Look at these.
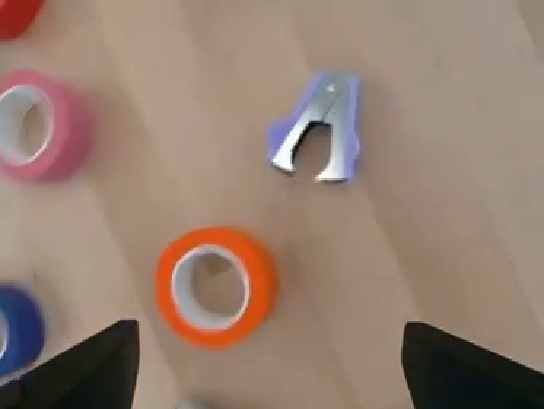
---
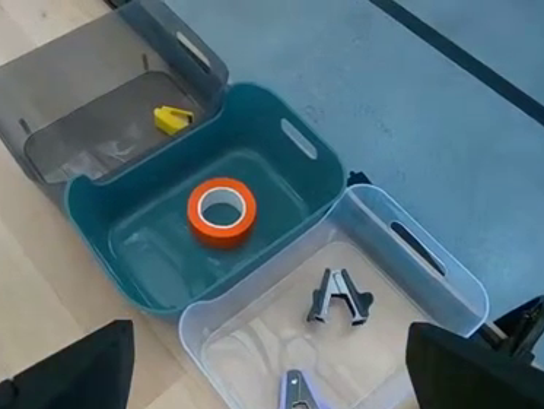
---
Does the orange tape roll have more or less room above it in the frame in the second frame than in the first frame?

Less.

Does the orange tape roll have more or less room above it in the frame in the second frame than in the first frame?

Less.

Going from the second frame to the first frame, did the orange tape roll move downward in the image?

Yes.

